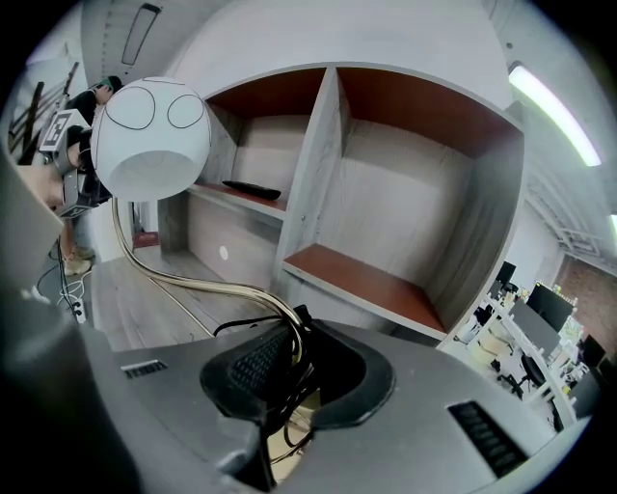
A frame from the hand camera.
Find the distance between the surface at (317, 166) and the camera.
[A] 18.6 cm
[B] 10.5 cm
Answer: A
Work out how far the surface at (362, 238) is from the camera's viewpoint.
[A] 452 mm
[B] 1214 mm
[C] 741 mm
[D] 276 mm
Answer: D
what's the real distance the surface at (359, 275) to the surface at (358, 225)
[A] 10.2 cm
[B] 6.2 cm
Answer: A
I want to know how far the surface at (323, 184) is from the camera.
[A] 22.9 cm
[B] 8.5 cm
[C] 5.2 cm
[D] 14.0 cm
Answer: A
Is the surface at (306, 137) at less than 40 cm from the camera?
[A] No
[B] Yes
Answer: B
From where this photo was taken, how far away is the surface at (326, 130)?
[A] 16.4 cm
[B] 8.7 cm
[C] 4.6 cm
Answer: A
